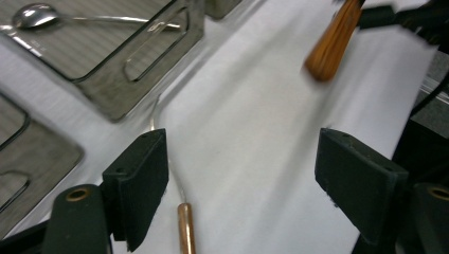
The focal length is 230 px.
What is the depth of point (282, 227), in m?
0.20
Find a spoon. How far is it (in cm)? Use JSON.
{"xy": [38, 14], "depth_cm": 25.9}
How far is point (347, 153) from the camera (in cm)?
8.0
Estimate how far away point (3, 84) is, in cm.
23.1
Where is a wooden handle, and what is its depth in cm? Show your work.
Pixel: (342, 25)
Edge pixels: (324, 33), (347, 45)
Size in the image = sqrt((347 - 324)^2 + (45 - 33)^2) = 26 px
Physical size ≈ 1.8 cm
Distance from the camera = focal length * physical size / size in the image = 230 * 1.8 / 26 = 15.9 cm
